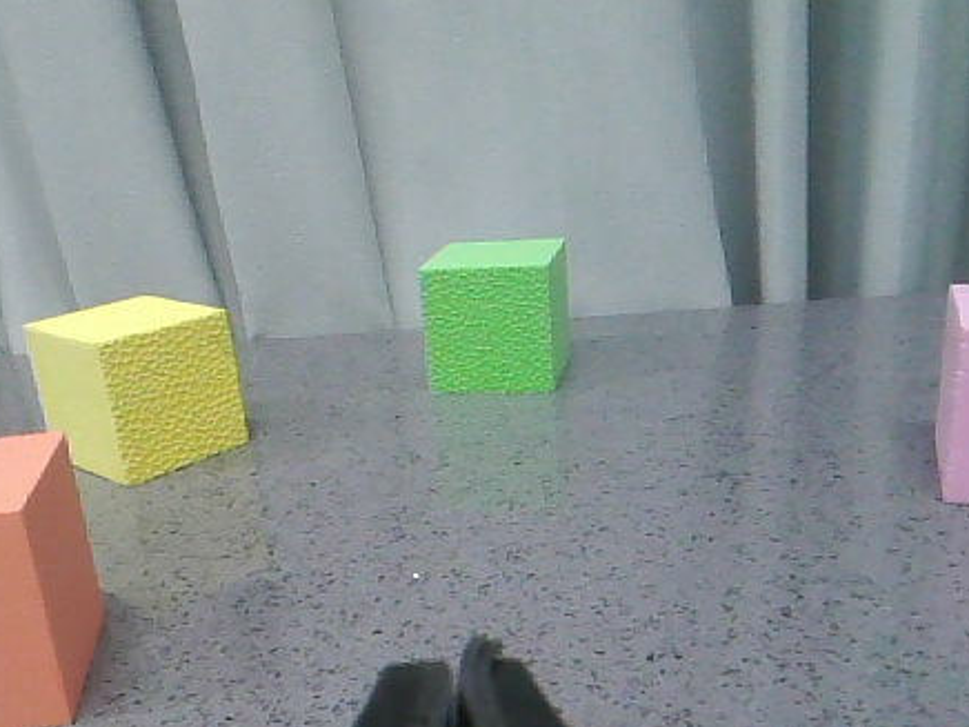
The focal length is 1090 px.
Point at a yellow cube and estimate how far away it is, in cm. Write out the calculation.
Location: (141, 379)
Endpoints: (46, 412), (236, 365)
Size in the image = √((236 − 46)² + (412 − 365)²) = 196 px
True size ≈ 8.3 cm
Distance = focal length × true size ÷ size in the image = 1090 × 8.3 ÷ 196 = 46.2 cm
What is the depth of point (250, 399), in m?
0.54
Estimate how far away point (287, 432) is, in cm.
48.7
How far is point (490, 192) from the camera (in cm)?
61.9
